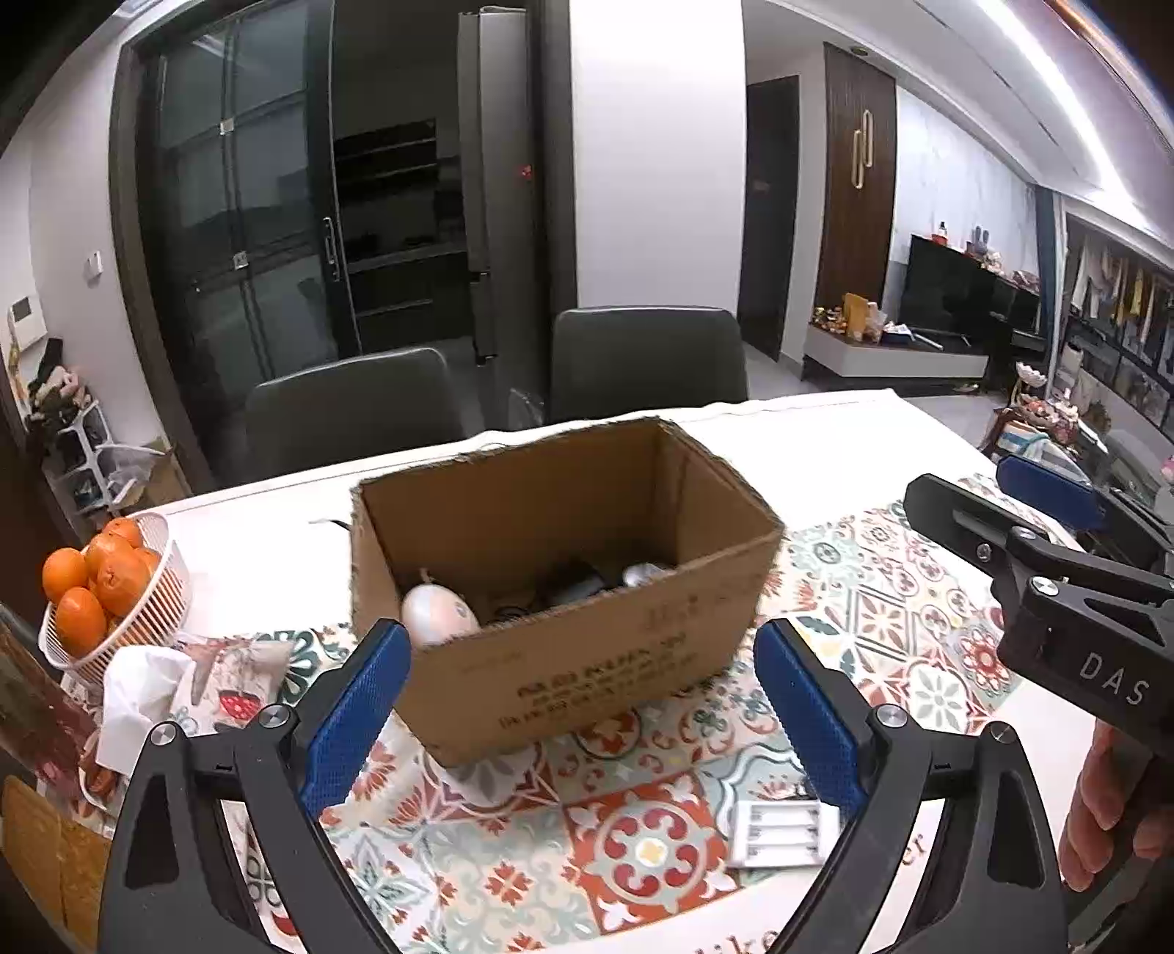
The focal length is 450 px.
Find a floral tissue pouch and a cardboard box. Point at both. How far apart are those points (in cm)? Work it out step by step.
Floral tissue pouch: at (238, 674), depth ≈ 25.1 cm
Cardboard box: at (629, 492), depth ≈ 36.3 cm
Gap across the image ≈ 33.1 cm
Depth gap = 36.3 - 25.1 = 11.2 cm
Distance = √(gap across the image² + depth gap²) = √(33.1² + 11.2²) = 34.9 cm
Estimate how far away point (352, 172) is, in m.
2.185
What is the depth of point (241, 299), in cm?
105.4
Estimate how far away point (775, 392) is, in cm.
242.2
